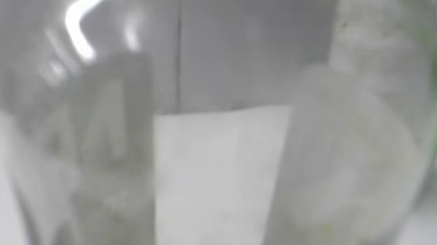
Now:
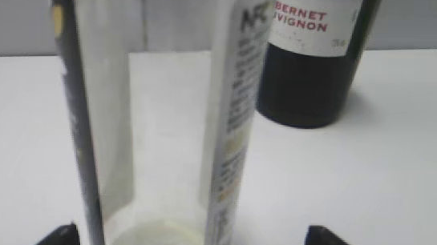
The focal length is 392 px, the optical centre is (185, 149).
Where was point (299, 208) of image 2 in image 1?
out of view
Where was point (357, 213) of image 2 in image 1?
out of view
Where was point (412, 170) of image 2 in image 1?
out of view
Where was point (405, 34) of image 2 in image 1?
out of view
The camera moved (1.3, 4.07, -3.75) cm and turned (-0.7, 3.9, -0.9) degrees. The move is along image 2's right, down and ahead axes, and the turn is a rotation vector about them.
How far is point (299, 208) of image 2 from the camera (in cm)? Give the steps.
Match in image 1: out of view, so can't triangulate
Estimated depth: about 19.6 cm
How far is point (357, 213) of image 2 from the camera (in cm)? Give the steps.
Match in image 1: out of view, so can't triangulate
Estimated depth: about 19.5 cm
